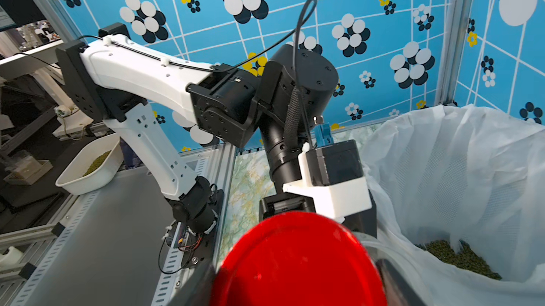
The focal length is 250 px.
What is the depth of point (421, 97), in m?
0.797
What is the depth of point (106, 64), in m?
0.331
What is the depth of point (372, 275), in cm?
7.9
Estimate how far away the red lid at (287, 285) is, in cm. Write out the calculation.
Physical span: about 5.5 cm
Edge pixels: (213, 285), (382, 285)
Span in pixels = 382 - 213 = 169 px
Distance from the camera = focal length * physical span / span in pixels = 250 * 5.5 / 169 = 8.1 cm
